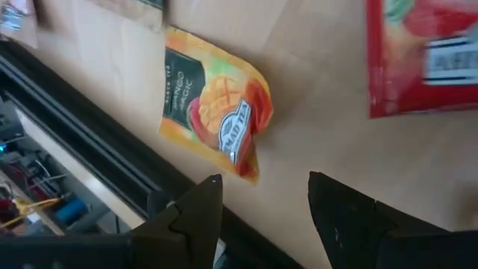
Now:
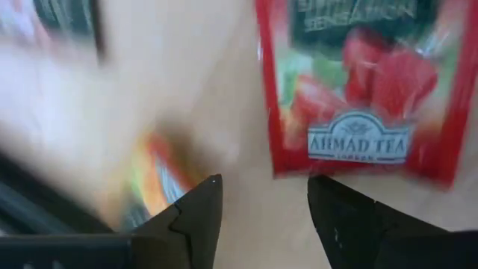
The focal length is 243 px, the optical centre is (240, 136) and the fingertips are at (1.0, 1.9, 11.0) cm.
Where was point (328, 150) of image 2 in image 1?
[464, 70]
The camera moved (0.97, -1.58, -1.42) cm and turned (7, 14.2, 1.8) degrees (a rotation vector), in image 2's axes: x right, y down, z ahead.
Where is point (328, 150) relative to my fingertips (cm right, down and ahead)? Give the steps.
Match in image 1: (464, 70)
Lens distortion: small
Without the rotation = (464, 70) rotated by (-7, -14.2, -1.8) degrees = (367, 104)
Disparity in y = 104 - 150 = -46 px
Pixels from centre = 104 - 136 = -32 px
Depth = (focal length · move down - pixels from centre · move ahead) / disparity = (243 · (-1.58) - (-32) · (-1.42)) / (-46) = (-383.94 - 45.44) / (-46) = -429.38 / (-46) = 9.3 cm
Right of the camera = (x - centre x) · depth / focal length = (328 - 240) · 9.3 / 243 = 3.4 cm
Down from the camera = (y - centre y) · depth / focal length = (150 - 136) · 9.3 / 243 = 0.5 cm
From the fingertips = (right, down, depth) - fingertips = (3.4, 0.5, 9.3) - (1.0, 1.9, 11.0) = (2.4, -1.4, -1.7) cm
Would the fingertips close on that exact spot? no
